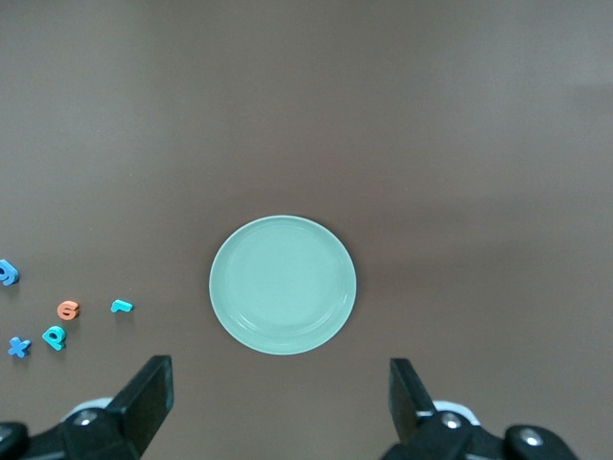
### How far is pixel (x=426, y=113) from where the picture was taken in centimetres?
Approximately 48.2 centimeters

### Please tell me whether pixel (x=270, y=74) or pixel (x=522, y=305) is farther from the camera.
Pixel (x=522, y=305)

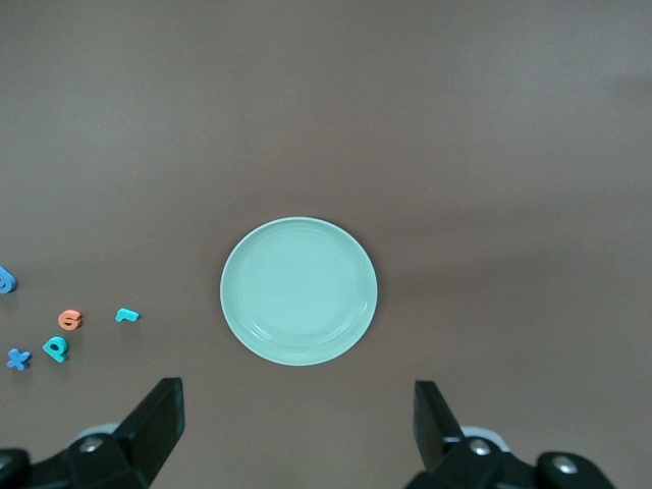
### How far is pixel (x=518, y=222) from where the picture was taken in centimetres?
Approximately 51.1 centimeters

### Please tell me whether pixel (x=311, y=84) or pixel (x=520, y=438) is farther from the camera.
Pixel (x=520, y=438)

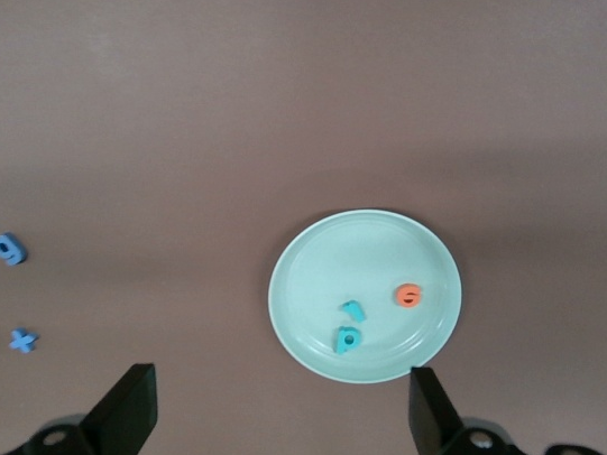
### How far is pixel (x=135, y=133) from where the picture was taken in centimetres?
Approximately 43.4 centimeters

